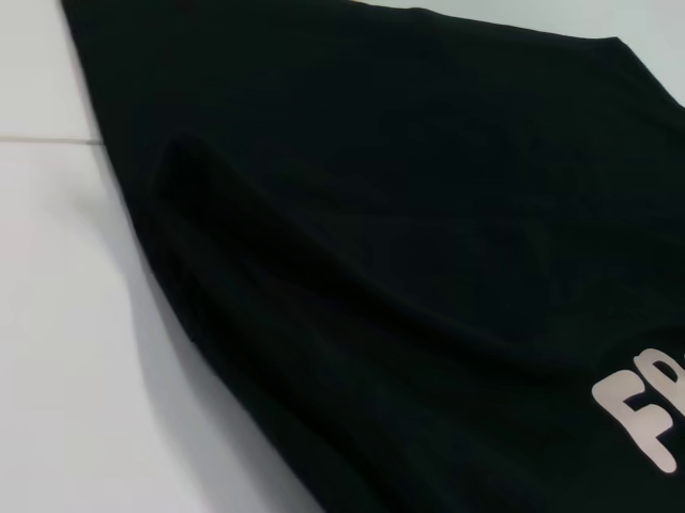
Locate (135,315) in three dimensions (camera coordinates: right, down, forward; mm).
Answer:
(-73, 21, 241)

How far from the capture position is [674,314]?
356mm

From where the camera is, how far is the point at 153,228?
26.9cm

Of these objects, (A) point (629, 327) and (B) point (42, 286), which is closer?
(B) point (42, 286)

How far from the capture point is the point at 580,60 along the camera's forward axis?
0.56 m

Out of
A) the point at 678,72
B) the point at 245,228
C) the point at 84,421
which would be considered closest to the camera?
the point at 84,421

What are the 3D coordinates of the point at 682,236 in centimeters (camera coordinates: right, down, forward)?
(21.9, -1.4, 41.5)

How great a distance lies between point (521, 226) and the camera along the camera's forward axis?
358 mm

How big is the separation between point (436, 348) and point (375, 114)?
0.17 m

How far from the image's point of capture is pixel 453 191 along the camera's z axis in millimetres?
371

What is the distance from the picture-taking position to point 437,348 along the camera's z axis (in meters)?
0.27

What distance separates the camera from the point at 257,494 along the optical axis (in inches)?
8.30

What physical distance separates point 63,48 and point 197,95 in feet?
0.23

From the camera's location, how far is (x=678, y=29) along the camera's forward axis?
2.528 ft

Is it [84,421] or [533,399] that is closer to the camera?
[84,421]

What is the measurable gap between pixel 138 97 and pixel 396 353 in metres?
0.18

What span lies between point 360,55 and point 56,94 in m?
0.20

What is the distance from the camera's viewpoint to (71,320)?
0.23m

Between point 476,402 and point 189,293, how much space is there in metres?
0.12

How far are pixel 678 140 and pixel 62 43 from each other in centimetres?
44.3

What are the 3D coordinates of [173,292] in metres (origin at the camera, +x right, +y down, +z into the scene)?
(-0.062, 0.013, 0.251)

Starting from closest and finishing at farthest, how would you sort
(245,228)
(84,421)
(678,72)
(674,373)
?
(84,421) → (245,228) → (674,373) → (678,72)
